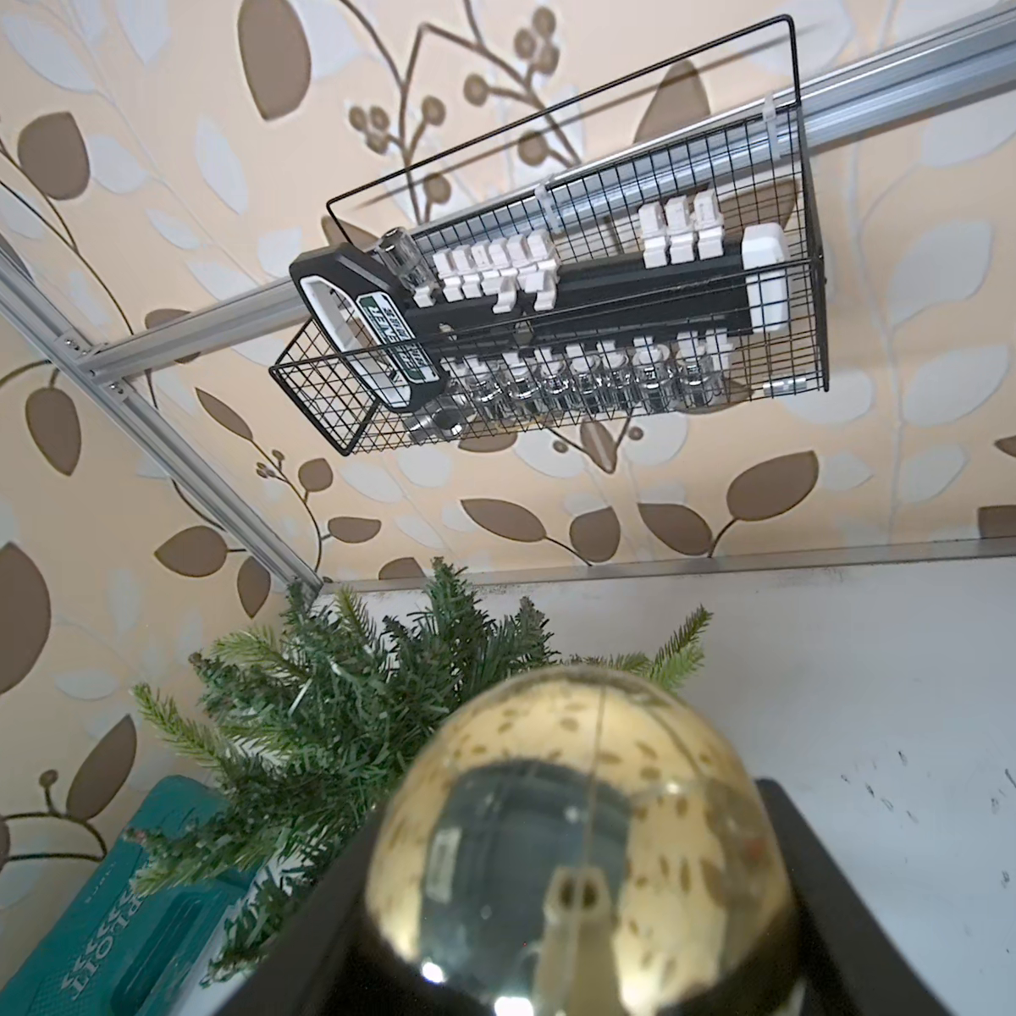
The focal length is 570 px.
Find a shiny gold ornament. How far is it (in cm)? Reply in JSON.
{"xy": [581, 873], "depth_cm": 6.1}
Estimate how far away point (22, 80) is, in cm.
50.2
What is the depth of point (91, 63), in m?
0.478
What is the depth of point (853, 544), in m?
0.630
